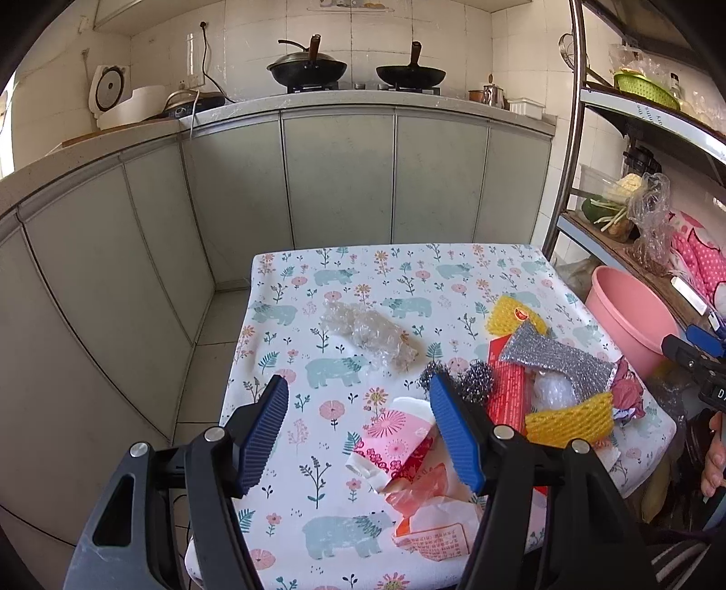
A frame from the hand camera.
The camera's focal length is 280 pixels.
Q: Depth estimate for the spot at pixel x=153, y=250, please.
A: 620 mm
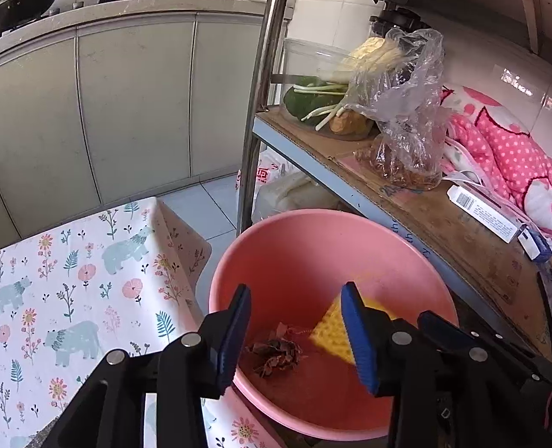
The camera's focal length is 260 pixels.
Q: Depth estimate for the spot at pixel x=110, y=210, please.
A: 269 mm
